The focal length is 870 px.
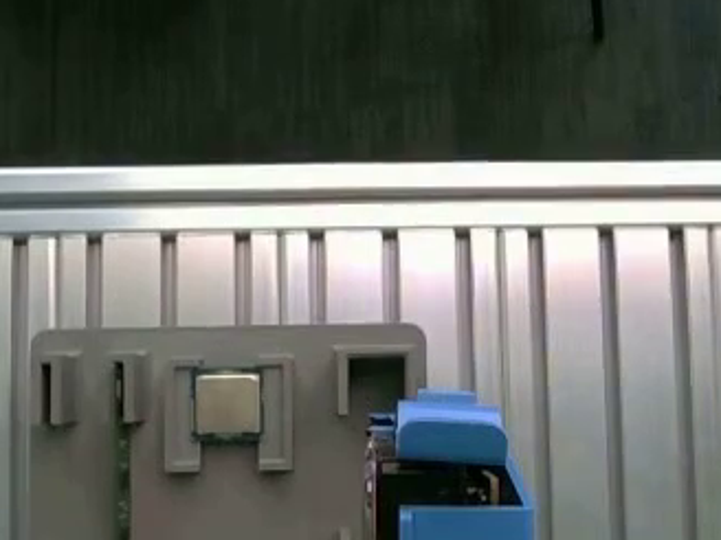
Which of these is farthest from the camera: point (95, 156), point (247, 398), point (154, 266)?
point (95, 156)

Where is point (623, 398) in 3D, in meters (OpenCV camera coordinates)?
(0.142, 0.070, 0.464)

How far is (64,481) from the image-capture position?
0.443 meters

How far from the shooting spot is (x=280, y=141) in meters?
1.321

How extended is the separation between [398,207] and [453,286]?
0.172 feet

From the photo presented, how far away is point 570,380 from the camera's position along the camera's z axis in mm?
465

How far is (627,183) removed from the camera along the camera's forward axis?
481 millimetres

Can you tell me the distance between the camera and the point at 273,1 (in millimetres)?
1356

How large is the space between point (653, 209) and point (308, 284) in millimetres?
195

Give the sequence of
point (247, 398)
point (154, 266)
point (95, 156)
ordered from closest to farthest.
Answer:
1. point (247, 398)
2. point (154, 266)
3. point (95, 156)

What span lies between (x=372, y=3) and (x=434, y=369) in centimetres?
100.8

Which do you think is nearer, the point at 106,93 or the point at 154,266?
the point at 154,266

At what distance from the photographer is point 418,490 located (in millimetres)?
131

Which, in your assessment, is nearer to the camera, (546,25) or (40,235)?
(40,235)

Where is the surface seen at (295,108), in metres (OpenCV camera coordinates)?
(-0.097, -0.241, 1.330)

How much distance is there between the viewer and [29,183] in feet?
1.549

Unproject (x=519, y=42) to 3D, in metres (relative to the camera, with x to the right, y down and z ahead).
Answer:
(0.246, -0.349, 1.357)

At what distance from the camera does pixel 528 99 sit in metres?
1.344

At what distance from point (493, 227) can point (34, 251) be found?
0.247 metres

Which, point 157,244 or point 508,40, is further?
point 508,40

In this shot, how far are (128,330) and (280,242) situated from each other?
0.092 metres

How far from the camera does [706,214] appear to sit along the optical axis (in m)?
0.480

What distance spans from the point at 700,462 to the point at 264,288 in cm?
25.3
